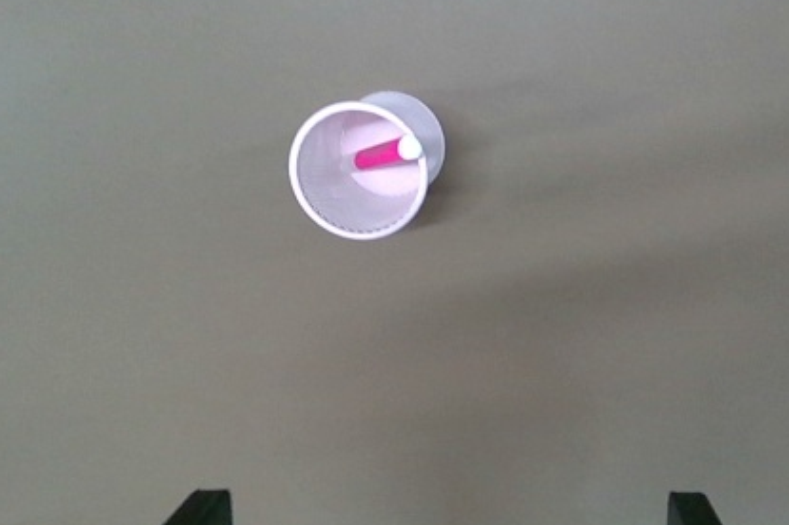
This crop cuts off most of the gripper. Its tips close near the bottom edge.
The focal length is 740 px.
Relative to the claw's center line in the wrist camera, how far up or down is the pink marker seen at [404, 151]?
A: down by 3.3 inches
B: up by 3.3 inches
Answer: B
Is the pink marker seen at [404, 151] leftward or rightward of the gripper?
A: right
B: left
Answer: B
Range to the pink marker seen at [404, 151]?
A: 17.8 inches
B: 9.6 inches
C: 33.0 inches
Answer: A
